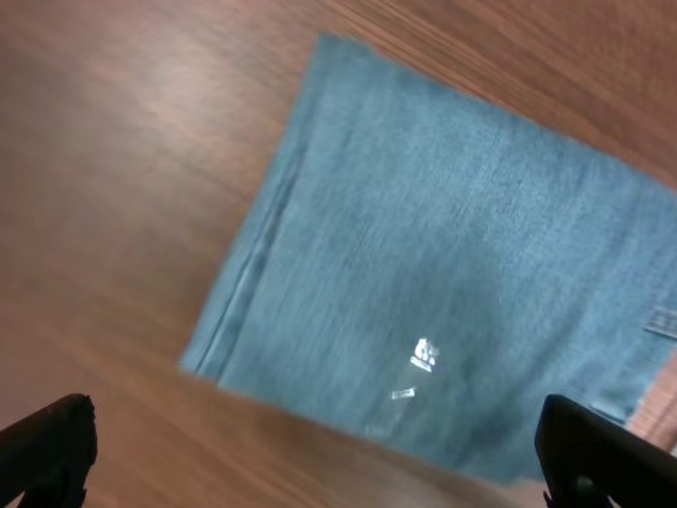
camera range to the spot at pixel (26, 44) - 9 in.
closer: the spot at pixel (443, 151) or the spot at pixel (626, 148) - The spot at pixel (443, 151).
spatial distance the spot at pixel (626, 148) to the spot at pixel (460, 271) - 5 in.
